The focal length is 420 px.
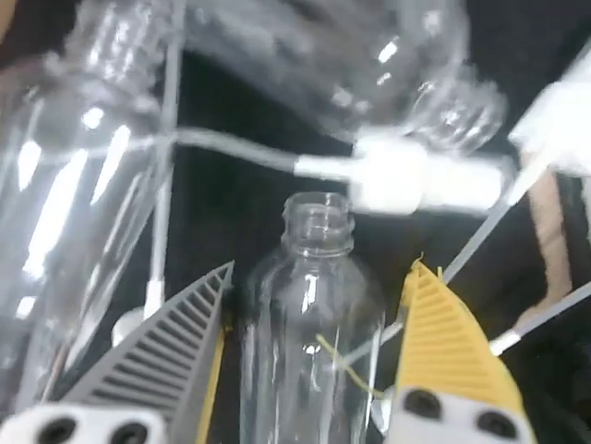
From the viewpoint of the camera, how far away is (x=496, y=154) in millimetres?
139

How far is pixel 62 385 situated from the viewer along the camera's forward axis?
16.1cm

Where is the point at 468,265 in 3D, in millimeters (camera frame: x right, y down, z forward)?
(66, 17, 151)

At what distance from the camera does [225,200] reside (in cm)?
14.4

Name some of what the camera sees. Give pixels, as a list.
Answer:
- uncapped bottle [314,305]

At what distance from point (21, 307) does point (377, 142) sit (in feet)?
0.442

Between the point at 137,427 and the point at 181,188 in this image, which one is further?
the point at 181,188

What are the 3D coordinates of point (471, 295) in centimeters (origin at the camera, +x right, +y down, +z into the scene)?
(6.9, 2.9, 15.5)

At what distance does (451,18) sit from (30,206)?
0.475ft

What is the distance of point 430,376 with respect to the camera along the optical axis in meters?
0.087

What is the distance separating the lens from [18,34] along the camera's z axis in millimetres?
126

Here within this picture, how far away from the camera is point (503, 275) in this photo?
0.500 ft

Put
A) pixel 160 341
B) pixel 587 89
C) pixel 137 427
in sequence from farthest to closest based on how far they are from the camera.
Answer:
pixel 587 89 > pixel 160 341 > pixel 137 427

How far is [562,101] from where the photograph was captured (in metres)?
0.129

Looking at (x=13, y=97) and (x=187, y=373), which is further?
(x=13, y=97)

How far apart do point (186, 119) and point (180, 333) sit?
6.9 centimetres

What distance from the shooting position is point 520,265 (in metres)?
0.151

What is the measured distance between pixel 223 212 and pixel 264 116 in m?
0.035
